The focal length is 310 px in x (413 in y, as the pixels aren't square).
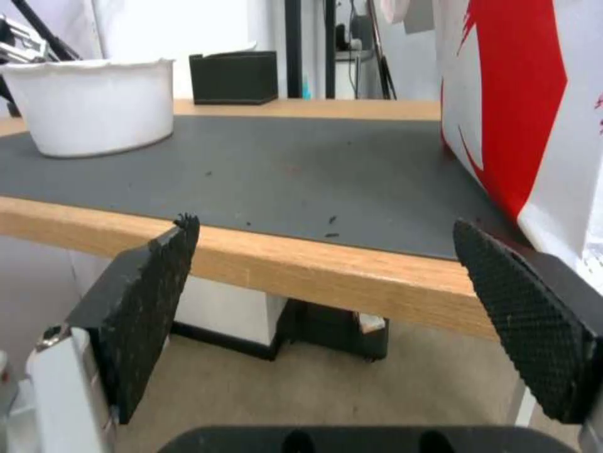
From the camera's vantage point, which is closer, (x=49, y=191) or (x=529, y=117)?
(x=529, y=117)

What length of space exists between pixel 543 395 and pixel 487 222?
20.2cm

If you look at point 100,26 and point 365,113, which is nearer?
point 365,113

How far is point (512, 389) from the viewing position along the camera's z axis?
3.545 ft

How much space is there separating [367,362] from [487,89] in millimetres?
1092

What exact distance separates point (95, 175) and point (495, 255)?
1.489ft

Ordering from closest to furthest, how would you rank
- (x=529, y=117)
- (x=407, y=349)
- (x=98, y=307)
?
(x=98, y=307)
(x=529, y=117)
(x=407, y=349)

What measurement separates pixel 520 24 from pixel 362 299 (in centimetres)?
16.2

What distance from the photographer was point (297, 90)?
1.00 meters

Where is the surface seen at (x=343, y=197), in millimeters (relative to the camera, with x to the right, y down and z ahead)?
(42, -22, 310)

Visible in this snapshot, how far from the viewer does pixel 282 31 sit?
1044mm

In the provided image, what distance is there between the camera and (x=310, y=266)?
23.3 cm

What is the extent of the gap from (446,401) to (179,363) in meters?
1.01

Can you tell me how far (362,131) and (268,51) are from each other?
42.2 centimetres

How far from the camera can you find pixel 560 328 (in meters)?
0.07

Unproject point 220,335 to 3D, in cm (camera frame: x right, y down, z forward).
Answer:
(-34.0, 34.0, 127.6)

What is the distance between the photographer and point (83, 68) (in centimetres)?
37.9

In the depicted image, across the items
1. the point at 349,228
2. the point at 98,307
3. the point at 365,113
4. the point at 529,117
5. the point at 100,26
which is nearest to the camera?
the point at 98,307

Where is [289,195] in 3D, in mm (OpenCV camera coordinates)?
(-14, -24, 319)

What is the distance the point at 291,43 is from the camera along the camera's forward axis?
0.95 metres

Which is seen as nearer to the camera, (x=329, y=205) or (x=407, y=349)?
(x=329, y=205)

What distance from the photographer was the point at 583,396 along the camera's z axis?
0.232 feet

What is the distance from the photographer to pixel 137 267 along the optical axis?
8.8 cm
